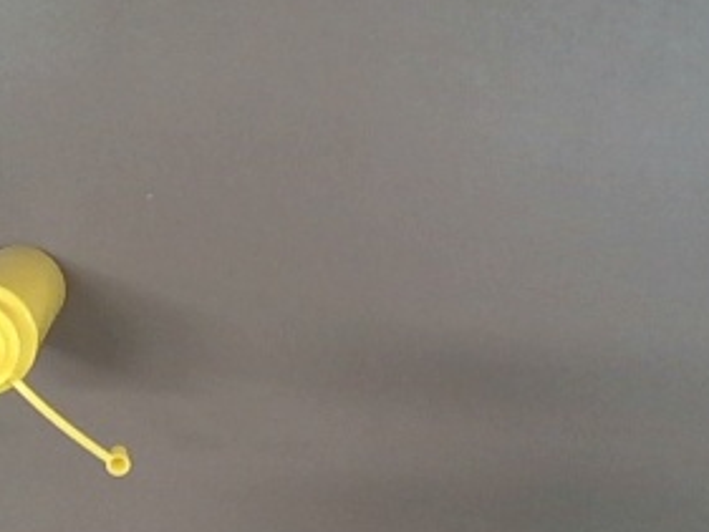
1. whats closer to the camera the spot at column 1, row 344 or the spot at column 276, row 142
The spot at column 1, row 344 is nearer the lens.
2. How much is the distance from the spot at column 1, row 344 to the spot at column 51, row 339?
Around 15.2 centimetres, point to point.
3. Judging from the image, how far is the spot at column 89, row 51 from the spot at column 170, row 49?
The distance is about 4.2 centimetres.
